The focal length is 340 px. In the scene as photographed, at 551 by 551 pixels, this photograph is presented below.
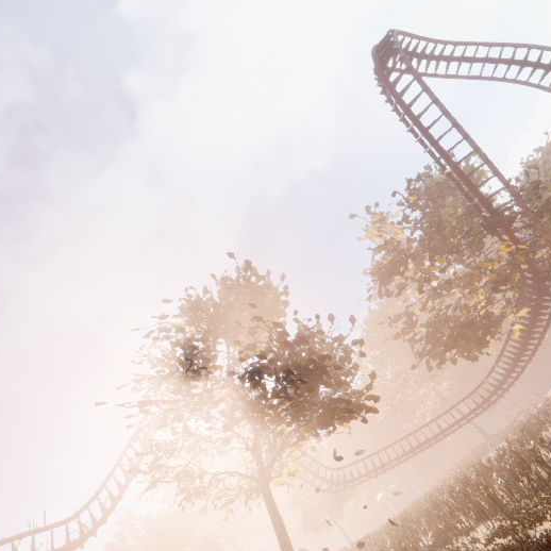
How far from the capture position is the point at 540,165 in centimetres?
8155

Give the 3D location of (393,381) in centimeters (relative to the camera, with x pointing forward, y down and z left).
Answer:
(5254, 1660, -1802)

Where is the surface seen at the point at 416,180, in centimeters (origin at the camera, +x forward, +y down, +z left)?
(2586, -676, -1016)

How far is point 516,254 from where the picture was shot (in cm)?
2142

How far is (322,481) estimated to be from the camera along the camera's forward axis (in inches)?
1234

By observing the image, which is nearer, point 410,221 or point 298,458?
point 298,458

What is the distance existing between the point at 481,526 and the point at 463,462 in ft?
129

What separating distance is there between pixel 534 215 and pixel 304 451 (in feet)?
62.0

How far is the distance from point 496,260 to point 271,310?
14385mm

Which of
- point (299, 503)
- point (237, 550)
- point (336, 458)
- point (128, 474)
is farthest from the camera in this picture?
point (237, 550)

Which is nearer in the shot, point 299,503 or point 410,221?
point 410,221

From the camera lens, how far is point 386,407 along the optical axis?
52.6 metres

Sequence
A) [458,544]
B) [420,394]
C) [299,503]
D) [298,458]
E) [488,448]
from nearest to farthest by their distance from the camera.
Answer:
[458,544] → [298,458] → [299,503] → [488,448] → [420,394]

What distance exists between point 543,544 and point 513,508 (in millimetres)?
7585

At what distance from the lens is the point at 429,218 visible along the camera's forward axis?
25450 mm

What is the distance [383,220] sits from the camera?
1268 inches

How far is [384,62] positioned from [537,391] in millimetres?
64535

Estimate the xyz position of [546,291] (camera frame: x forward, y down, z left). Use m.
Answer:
(24.10, 1.27, -18.32)

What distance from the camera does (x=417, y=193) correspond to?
1061 inches

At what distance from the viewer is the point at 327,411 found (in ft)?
47.0

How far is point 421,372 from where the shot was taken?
5299 centimetres

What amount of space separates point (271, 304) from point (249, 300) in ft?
4.05

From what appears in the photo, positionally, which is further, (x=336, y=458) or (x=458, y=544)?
(x=458, y=544)
